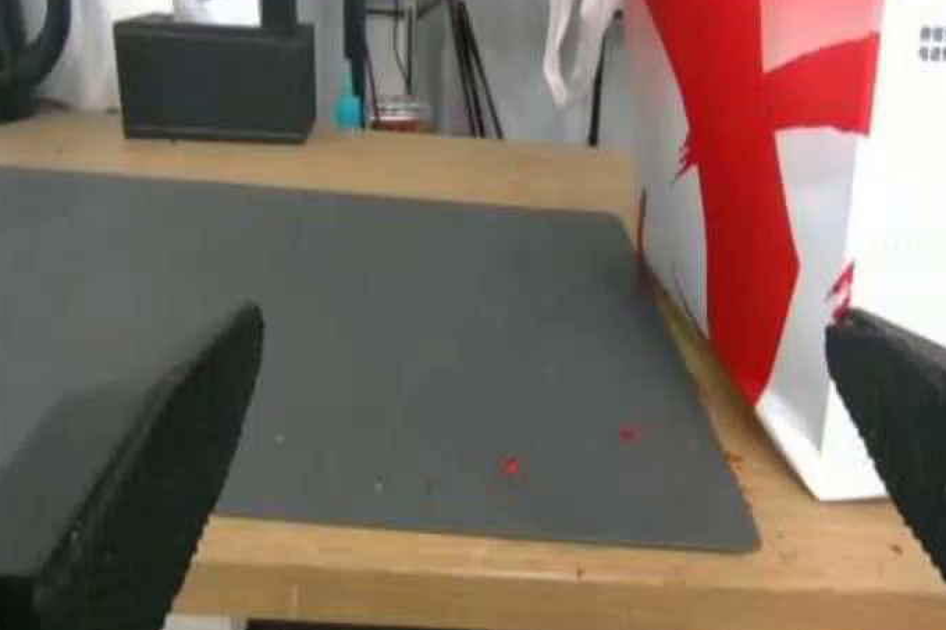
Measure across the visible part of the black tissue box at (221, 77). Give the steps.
Physical span: about 21.1 cm
Edge pixels: (118, 74), (314, 81)
Span in the image = sqrt((314 - 118)^2 + (81 - 74)^2) = 196 px
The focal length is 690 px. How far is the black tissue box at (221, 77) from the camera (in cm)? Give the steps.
Depth = focal length * physical span / span in the image = 690 * 21.1 / 196 = 74.3 cm
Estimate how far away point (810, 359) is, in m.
0.313
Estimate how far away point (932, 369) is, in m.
0.097
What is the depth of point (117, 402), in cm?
8.8
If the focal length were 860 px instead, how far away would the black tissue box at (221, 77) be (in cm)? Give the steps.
Depth = focal length * physical span / span in the image = 860 * 21.1 / 196 = 92.6 cm
